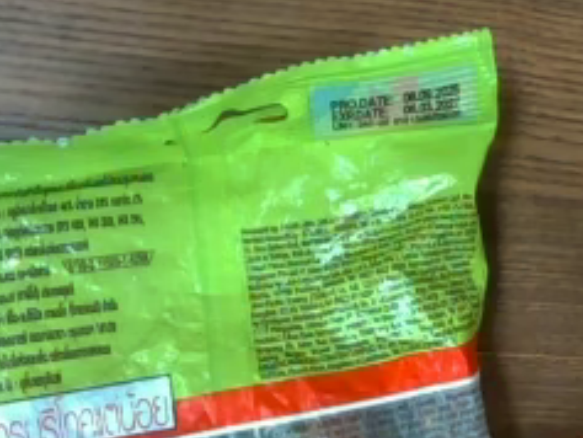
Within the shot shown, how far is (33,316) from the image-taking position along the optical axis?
19.6 cm

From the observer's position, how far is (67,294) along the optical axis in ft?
0.65

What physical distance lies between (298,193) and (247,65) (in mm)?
43

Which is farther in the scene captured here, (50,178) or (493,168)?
(493,168)

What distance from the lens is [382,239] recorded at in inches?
7.65

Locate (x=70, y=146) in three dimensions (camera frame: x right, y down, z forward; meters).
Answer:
(-0.047, -0.016, 0.189)

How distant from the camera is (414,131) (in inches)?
7.77

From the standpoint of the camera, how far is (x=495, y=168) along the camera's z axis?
0.712ft

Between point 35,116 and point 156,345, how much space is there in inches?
2.77

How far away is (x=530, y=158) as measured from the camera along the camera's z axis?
0.22m

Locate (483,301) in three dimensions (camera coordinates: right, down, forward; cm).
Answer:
(5.3, 2.3, 21.6)

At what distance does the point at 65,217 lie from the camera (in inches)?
7.72

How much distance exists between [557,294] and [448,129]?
0.06m

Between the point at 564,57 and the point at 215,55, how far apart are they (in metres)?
0.10

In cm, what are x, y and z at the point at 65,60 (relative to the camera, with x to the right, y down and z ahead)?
(-5.6, -4.1, 22.2)

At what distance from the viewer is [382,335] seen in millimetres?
192

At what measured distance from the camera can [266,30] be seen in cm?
22.0

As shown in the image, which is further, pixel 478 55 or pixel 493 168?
pixel 493 168

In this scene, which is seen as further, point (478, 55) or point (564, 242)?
point (564, 242)

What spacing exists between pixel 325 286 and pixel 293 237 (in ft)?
0.05

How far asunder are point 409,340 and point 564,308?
5.5 cm
